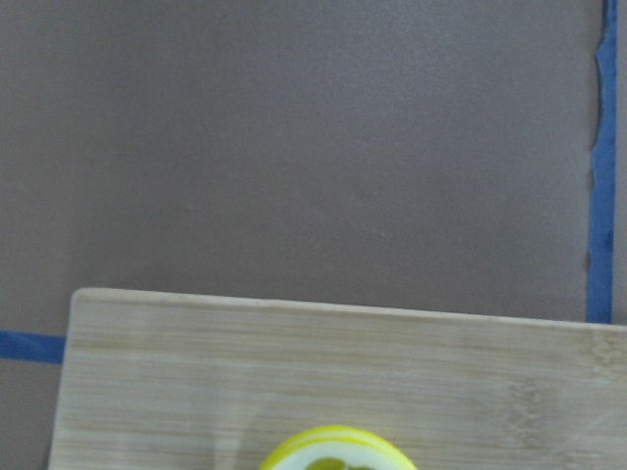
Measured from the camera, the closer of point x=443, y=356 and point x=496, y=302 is point x=443, y=356.
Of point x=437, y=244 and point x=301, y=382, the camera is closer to point x=301, y=382.
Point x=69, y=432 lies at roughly 14.7 centimetres from the camera.
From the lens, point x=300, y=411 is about 15.0 centimetres away.
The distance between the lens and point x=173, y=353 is 15.1 centimetres.
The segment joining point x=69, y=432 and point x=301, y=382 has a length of 7.7 centimetres.
